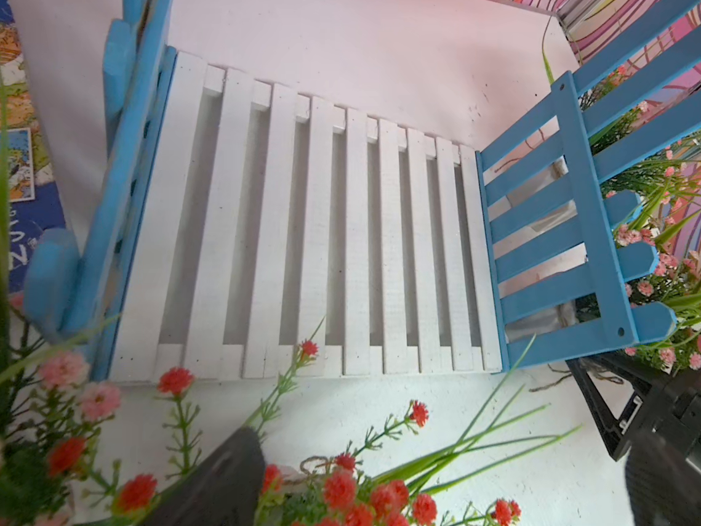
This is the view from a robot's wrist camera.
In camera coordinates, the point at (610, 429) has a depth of 29.6 centimeters.
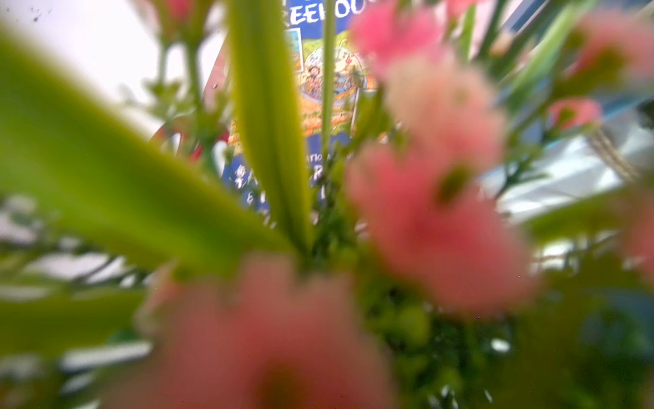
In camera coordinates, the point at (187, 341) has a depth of 5.0 centimeters.
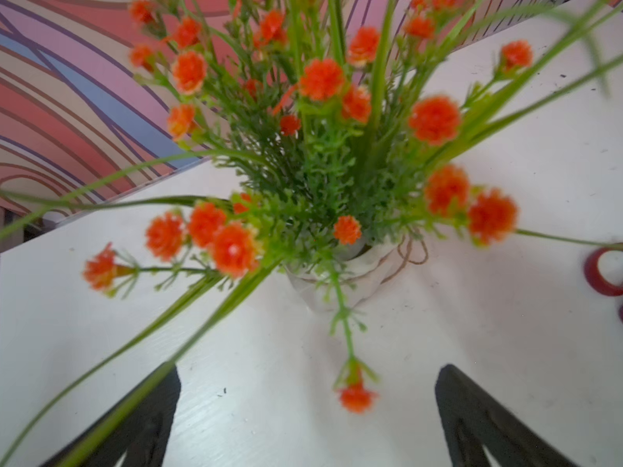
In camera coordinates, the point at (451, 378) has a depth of 8.5 centimeters.
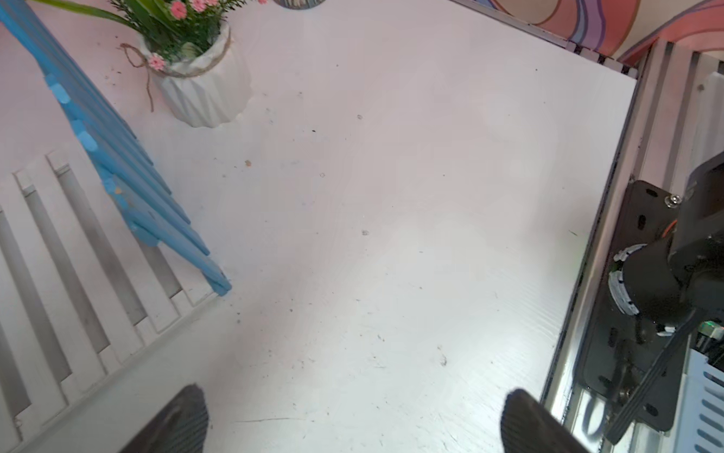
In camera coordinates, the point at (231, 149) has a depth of 36.4 centimeters.
